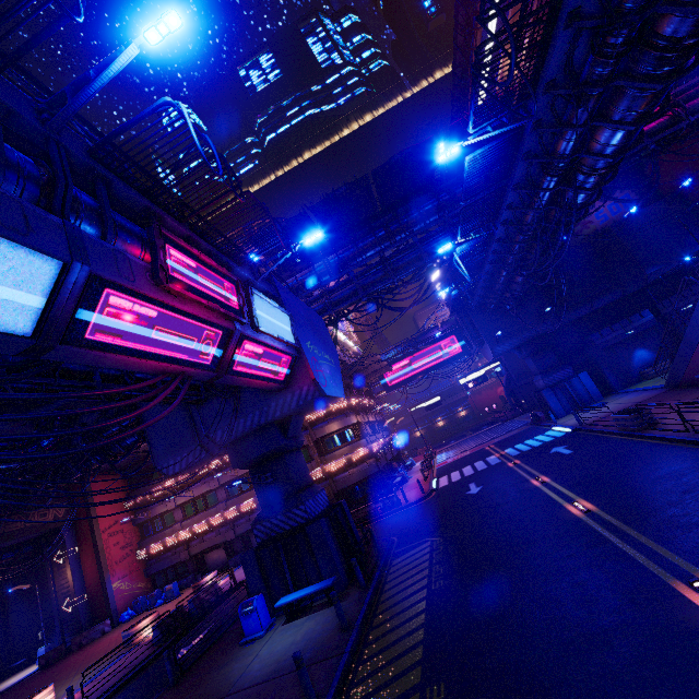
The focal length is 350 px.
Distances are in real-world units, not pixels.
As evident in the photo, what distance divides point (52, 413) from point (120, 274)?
2.81 m

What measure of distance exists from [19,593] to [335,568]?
35.9m

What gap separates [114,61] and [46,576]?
41477 millimetres

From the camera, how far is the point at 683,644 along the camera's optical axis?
5.56 m

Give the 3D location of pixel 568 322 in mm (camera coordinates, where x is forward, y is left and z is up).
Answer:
(33312, -20872, 2550)

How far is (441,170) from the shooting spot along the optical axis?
23.8 meters

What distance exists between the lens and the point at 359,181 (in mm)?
21438

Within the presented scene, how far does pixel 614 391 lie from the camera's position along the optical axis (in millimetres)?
30281

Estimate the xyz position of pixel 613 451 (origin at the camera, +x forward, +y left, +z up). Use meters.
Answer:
(16.20, -12.23, -4.73)

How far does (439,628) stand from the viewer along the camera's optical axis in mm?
8883

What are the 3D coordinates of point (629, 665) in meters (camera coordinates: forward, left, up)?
(5.62, -4.51, -5.09)

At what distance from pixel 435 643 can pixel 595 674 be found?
146 inches

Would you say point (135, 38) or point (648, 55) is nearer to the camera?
point (135, 38)

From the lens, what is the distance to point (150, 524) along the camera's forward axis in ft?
111

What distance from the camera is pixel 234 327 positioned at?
10711 mm

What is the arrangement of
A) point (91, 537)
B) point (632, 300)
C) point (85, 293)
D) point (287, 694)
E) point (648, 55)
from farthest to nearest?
point (632, 300) > point (91, 537) > point (648, 55) > point (287, 694) > point (85, 293)

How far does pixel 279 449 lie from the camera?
1616 cm

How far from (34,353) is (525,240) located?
21.7 meters

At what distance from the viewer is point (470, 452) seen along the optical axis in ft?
118

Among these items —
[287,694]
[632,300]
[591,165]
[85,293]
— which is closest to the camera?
[85,293]

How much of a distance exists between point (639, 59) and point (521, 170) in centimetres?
495

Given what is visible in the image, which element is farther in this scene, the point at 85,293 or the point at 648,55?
the point at 648,55

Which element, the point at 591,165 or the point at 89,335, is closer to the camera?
the point at 89,335
